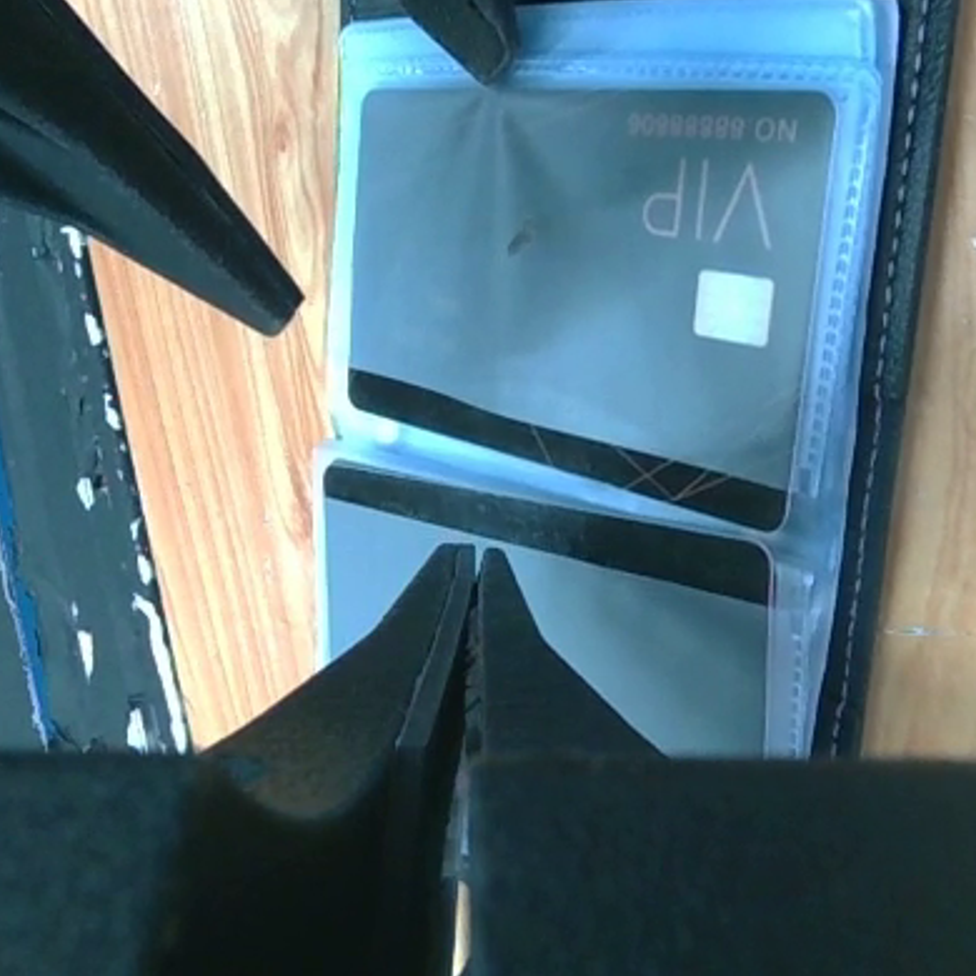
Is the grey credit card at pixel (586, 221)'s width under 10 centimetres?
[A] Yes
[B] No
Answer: A
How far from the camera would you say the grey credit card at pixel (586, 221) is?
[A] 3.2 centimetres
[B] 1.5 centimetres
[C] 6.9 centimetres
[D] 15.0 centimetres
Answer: D
